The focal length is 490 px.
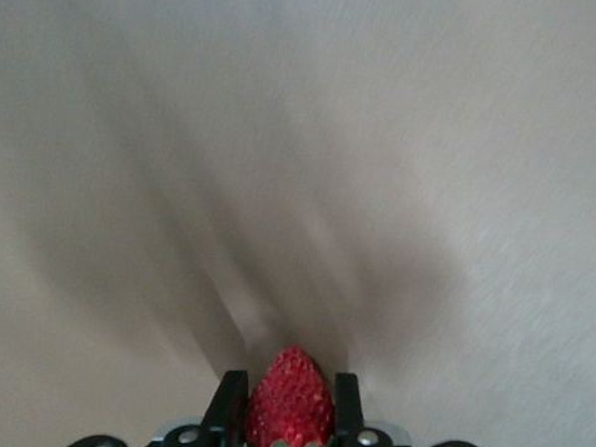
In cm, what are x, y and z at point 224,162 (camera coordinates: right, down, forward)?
(-2.3, -1.9, 15.6)

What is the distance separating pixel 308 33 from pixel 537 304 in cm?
10.9

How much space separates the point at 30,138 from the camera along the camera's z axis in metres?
0.166

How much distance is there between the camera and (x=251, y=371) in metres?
0.168

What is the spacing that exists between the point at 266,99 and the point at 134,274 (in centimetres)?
7.5

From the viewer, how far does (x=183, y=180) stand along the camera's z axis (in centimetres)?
15.9

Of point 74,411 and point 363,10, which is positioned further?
point 74,411

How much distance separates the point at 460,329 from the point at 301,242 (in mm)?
59

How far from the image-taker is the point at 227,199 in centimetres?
15.8

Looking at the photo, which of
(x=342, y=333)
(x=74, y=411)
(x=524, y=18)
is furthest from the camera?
(x=74, y=411)

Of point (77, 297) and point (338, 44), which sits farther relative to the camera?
point (77, 297)

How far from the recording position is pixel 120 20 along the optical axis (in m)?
0.153

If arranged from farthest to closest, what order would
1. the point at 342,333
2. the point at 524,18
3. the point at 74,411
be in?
the point at 74,411 > the point at 342,333 > the point at 524,18

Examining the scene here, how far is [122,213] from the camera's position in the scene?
0.165m

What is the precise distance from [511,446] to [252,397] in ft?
0.292

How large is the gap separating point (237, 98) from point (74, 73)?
0.054 m

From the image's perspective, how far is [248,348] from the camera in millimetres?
167

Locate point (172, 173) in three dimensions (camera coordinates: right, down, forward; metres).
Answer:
(-0.041, -0.016, 0.160)

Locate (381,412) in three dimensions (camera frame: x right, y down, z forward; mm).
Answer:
(29, 65, 163)

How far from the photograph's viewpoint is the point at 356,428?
0.122 meters

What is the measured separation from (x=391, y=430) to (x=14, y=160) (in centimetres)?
15.6

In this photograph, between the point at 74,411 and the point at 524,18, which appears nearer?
the point at 524,18

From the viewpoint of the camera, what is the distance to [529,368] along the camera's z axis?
151mm
